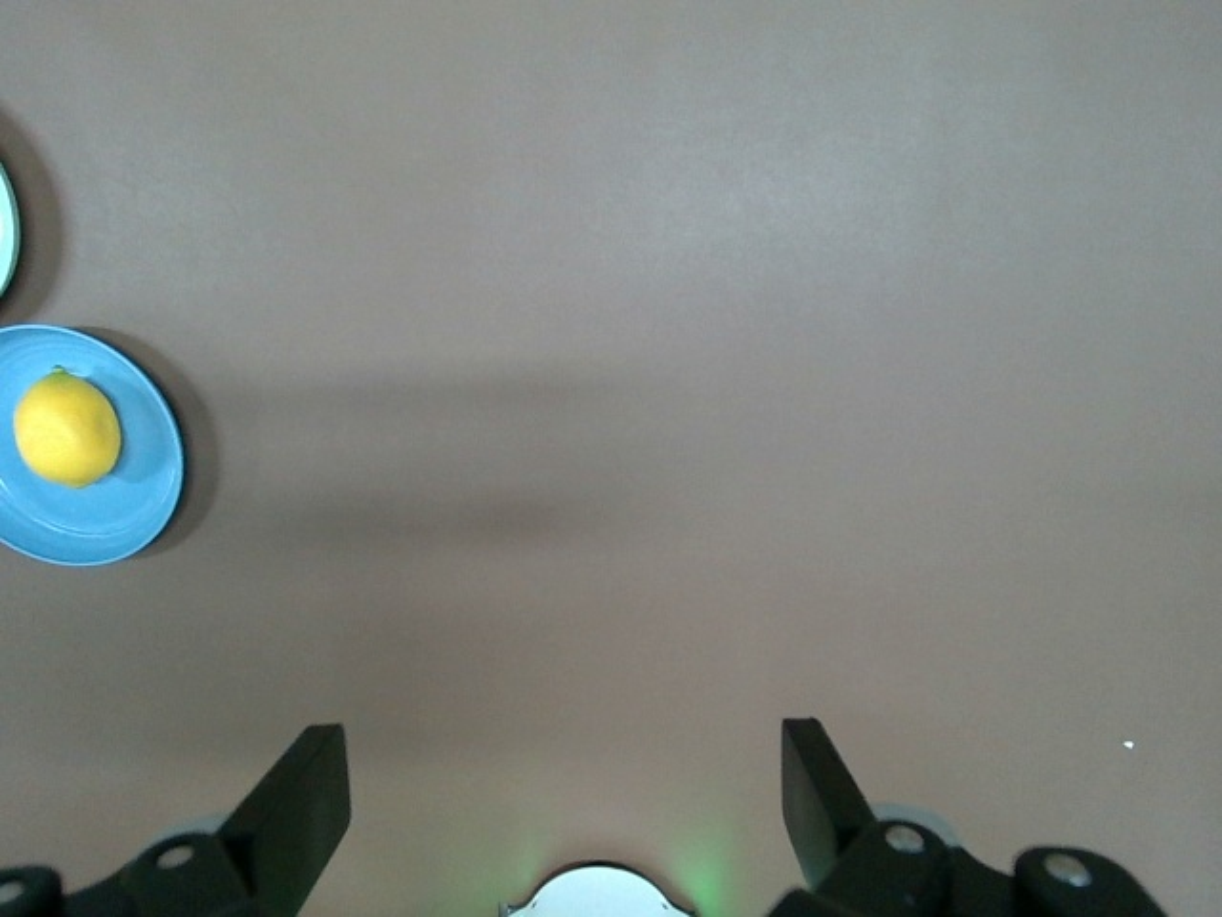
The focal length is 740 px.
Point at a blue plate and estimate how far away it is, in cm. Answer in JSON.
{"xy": [144, 499], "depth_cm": 60.9}
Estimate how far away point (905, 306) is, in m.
0.56
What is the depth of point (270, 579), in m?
0.64
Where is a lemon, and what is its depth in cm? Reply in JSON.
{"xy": [67, 426], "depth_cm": 54.8}
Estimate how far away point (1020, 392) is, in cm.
57.6
